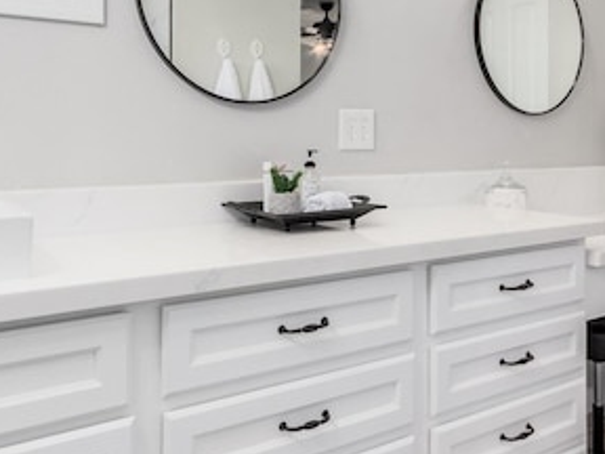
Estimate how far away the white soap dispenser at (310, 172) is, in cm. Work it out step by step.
Edges: (307, 148), (307, 201)
Real size ≈ 14.4 cm
Size in the image = 201 - 148 = 53 px
Focal length ≈ 640 px
Distance = focal length · real size / size in the image = 640 · 14.4 / 53 = 173.9 cm
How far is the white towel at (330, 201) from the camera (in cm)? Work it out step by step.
Edges: (302, 204), (351, 200)
Real size ≈ 12.8 cm
Size in the image = √((351 - 302)² + (204 - 200)²) = 49 px
Distance = focal length · real size / size in the image = 640 · 12.8 / 49 = 167.2 cm
